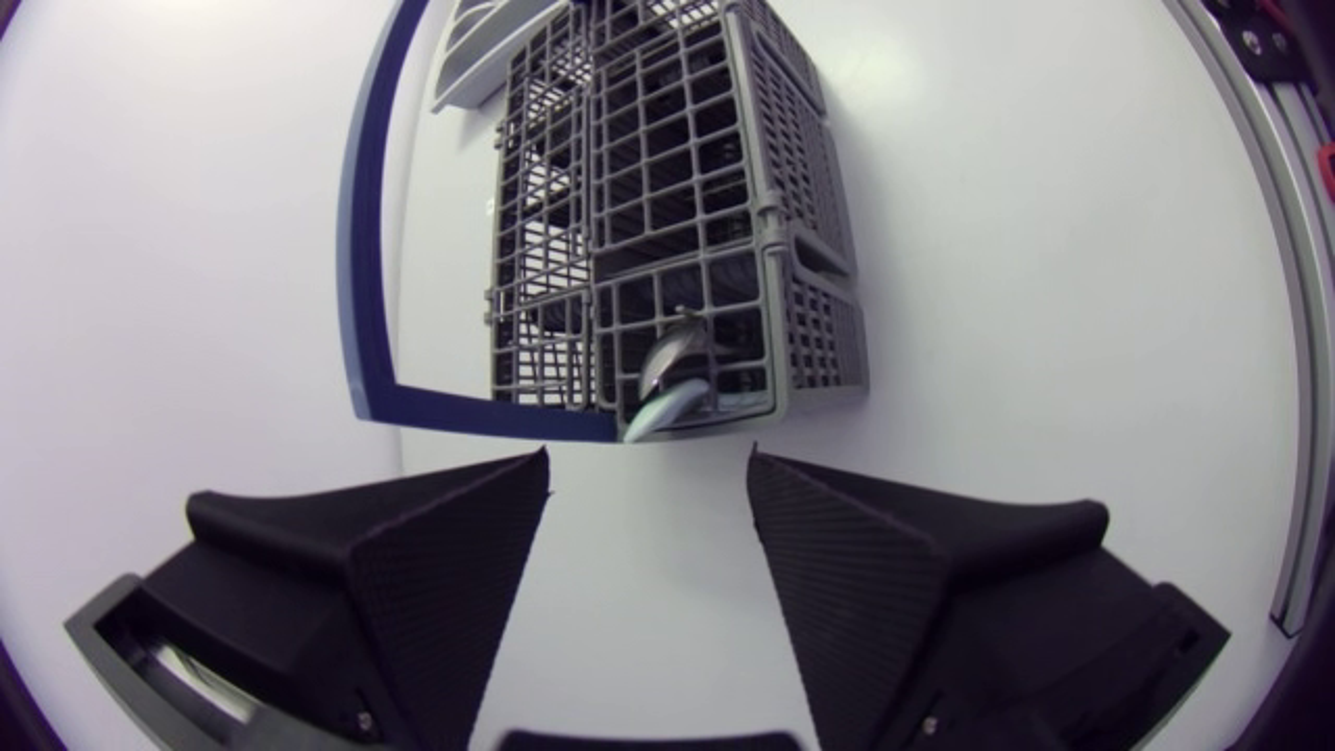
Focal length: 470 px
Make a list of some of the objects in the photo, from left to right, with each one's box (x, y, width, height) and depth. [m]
1. blue rectangular frame: [338, 0, 279, 442], 0.104 m
2. gray plastic cutlery basket: [488, 0, 380, 436], 0.167 m
3. metal spoon: [638, 317, 71, 84], 0.142 m

